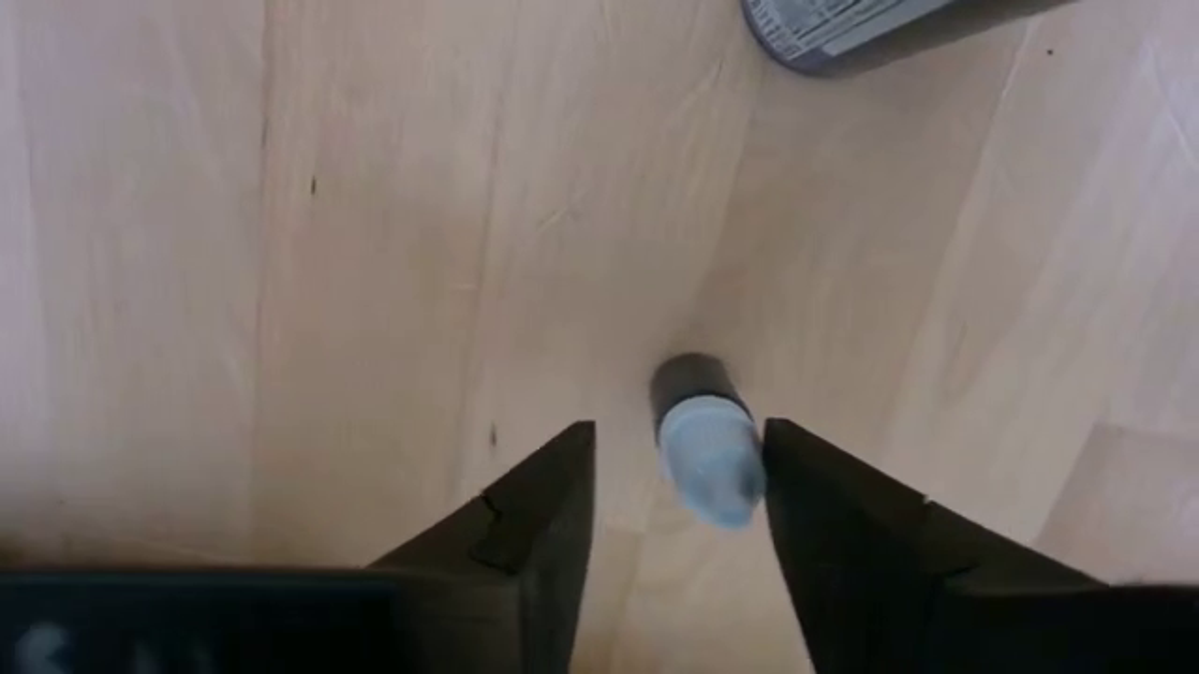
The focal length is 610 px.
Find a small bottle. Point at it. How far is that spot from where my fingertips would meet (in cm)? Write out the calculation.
Where the fingertips would meet: pixel (661, 448), depth ~ 11.0 cm
Small bottle: pixel (709, 448), depth ~ 9.5 cm
Ahead = object depth - fingertip depth = 9.5 - 11.0 = -1.5 cm
Right of the fingertips ~ 0.6 cm
Down from the fingertips ~ -0.3 cm
Straight-line distance = sqrt(ahead**2 + right**2 + down**2) = sqrt((-1.5)**2 + 0.6**2 + (-0.3)**2) = 1.6 cm
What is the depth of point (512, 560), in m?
0.06
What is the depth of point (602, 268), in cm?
12.1
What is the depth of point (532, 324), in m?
0.12
